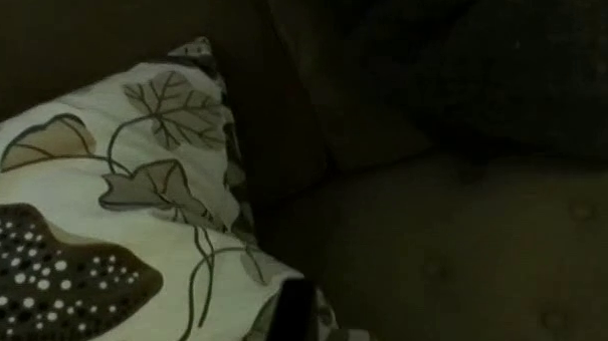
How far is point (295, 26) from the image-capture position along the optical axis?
743 millimetres

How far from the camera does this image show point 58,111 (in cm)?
62.9

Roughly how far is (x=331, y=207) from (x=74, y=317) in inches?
14.00

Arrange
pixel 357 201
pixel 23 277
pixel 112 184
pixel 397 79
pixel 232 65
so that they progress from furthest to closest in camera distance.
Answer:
pixel 357 201 > pixel 232 65 > pixel 397 79 > pixel 112 184 > pixel 23 277

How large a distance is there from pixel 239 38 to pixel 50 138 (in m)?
0.21

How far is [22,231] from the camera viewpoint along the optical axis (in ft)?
1.84

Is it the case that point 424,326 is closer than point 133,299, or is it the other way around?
point 133,299

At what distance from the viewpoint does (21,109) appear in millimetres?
723

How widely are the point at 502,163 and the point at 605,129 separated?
13.3 cm

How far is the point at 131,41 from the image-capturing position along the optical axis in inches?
28.21

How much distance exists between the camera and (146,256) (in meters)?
0.56

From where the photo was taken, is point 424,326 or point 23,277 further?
point 424,326

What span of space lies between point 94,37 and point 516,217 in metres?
0.44

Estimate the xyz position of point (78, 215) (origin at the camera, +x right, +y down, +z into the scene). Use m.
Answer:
(-0.166, 0.034, 0.569)

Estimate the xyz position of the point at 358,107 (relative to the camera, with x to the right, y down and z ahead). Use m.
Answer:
(0.059, -0.067, 0.793)

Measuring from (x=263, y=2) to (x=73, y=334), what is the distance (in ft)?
1.19

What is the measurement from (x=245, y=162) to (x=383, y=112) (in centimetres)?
15.8

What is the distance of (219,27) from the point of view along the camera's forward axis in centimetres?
73.0

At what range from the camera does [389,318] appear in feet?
2.32

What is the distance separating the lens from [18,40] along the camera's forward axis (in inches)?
27.41

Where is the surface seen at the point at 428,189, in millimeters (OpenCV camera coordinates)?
(138, 21, 805)

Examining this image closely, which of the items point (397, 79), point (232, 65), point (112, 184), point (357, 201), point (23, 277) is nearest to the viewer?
point (23, 277)

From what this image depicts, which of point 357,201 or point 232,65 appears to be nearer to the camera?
point 232,65
